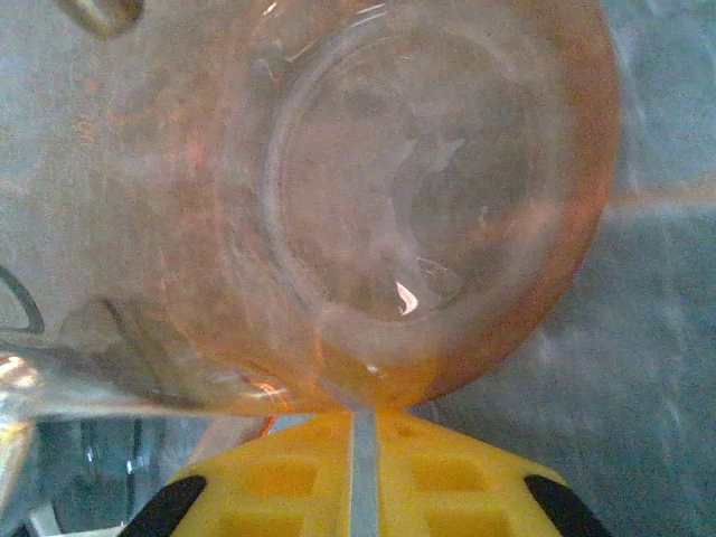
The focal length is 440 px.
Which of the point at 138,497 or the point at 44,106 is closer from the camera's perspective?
the point at 138,497

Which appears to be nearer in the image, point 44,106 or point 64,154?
point 64,154

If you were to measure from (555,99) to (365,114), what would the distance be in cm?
4.6

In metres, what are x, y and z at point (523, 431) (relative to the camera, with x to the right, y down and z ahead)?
(0.031, 0.032, 0.085)

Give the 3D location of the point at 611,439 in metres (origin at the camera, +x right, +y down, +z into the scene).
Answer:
(0.043, 0.030, 0.076)

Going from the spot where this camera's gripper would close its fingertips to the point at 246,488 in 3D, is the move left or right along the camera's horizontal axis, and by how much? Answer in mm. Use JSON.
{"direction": "left", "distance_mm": 17}

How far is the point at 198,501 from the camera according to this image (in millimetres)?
57

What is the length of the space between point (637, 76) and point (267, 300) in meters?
0.106

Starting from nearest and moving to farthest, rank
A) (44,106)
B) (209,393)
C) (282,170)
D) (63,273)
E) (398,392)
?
(398,392) < (282,170) < (209,393) < (63,273) < (44,106)

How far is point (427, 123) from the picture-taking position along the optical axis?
10.0 cm

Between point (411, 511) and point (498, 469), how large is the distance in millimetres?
17

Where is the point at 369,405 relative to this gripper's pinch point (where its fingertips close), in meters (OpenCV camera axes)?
(0.001, -0.001, 0.013)

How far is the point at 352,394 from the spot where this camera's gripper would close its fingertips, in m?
0.017

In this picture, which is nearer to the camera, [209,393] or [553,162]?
[553,162]

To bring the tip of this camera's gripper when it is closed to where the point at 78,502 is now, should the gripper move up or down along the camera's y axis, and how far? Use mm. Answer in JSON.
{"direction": "down", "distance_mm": 75}

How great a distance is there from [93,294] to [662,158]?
0.748 ft

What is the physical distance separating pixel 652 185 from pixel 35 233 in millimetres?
312

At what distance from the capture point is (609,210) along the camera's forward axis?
0.253 ft

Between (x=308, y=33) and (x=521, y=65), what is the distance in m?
0.066

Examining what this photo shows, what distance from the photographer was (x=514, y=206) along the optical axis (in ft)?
0.287

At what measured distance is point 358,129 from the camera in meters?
0.113

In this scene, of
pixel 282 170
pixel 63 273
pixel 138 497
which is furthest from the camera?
pixel 63 273

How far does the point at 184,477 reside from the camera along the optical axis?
64mm

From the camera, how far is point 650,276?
0.240 ft

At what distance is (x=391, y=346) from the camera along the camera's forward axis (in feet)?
0.345

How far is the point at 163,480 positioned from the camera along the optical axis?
0.545ft

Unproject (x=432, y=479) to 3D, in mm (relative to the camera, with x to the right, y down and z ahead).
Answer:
(11, 34, 70)
